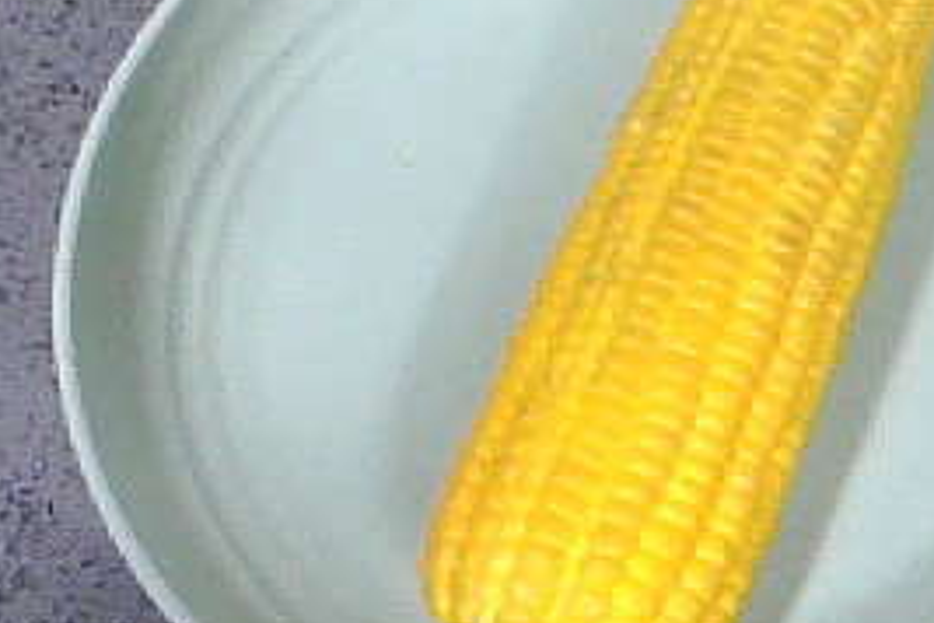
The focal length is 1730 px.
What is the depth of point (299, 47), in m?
0.325
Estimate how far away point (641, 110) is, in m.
0.283
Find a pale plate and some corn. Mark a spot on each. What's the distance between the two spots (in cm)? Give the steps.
Pale plate: at (341, 148), depth ≈ 32.2 cm
Corn: at (634, 439), depth ≈ 25.6 cm
Offset across the image ≈ 7.5 cm
Depth offset = 32.2 - 25.6 = 6.6 cm
Straight-line distance = √(offset across the image² + depth offset²) = √(7.5² + 6.6²) = 10.0 cm
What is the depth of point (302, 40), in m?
0.326
